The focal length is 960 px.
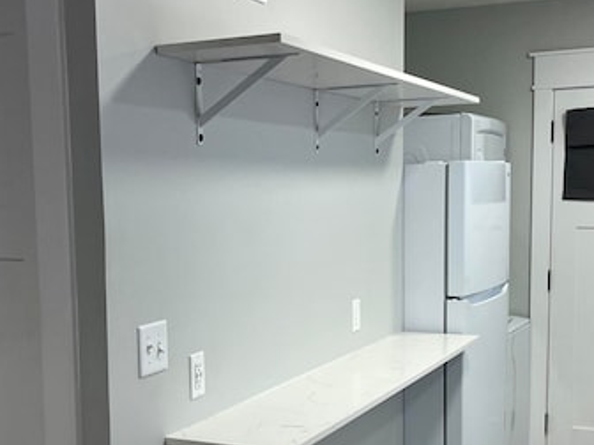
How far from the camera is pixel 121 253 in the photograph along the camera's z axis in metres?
2.04

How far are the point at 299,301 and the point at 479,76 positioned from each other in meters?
2.53

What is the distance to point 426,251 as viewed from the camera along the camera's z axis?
3812 millimetres

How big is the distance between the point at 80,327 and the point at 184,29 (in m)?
0.77

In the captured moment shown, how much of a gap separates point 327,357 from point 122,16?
4.72 feet

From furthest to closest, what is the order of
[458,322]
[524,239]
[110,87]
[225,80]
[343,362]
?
[524,239]
[458,322]
[343,362]
[225,80]
[110,87]

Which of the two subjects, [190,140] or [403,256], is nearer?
[190,140]

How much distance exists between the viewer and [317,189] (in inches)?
120

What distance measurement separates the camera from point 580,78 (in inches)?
190

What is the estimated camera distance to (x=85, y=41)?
2.00m

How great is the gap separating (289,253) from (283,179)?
22 centimetres

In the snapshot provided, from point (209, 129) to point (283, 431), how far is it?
766mm

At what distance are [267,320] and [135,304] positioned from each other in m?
0.68

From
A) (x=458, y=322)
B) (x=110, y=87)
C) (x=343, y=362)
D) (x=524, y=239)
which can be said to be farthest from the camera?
(x=524, y=239)

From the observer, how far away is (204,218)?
7.77ft

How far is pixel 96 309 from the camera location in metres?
2.00

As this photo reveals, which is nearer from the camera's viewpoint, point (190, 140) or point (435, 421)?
point (190, 140)

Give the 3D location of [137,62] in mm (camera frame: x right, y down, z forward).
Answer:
(-354, -352, 2124)

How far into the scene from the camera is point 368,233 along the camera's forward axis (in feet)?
11.5

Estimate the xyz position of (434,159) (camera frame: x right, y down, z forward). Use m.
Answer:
(0.56, -0.26, 4.02)

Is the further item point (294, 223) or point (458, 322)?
point (458, 322)

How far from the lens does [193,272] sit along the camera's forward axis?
2.32 metres

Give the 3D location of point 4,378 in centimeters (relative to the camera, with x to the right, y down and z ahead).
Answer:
(-69, 37, 221)
